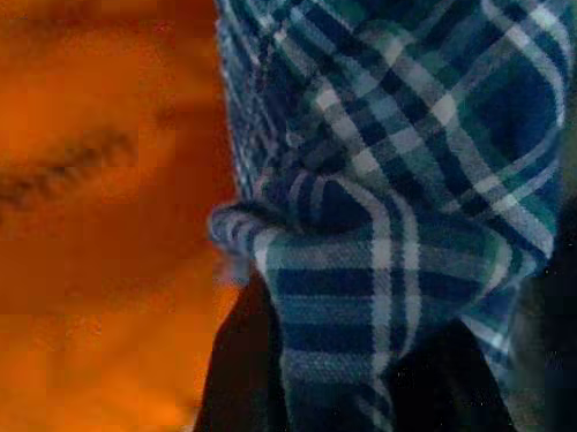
Question: how far away is the spot at (x=287, y=158) from the spot at (x=474, y=354)
(in meters) Leave out the unit.
Answer: 0.054

Question: Let me check the distance from the spot at (x=478, y=148) to the spot at (x=372, y=92). (in meters) Leave out the unit.
Answer: 0.022

Question: How far into the scene is the spot at (x=544, y=19), counting from the camera, in meters? Leave out the unit.
Answer: 0.073

Question: Can you tell how far the spot at (x=474, y=354) is from the camera, in meters? Leave out the unit.
Answer: 0.068

Question: I want to know how far the spot at (x=372, y=92) is from the camera. (in meters) Leave out the unit.
Answer: 0.086

Question: how far is the spot at (x=82, y=129) from the spot at (x=544, y=19) in real life
(in meters) Leave out the unit.
Answer: 0.216

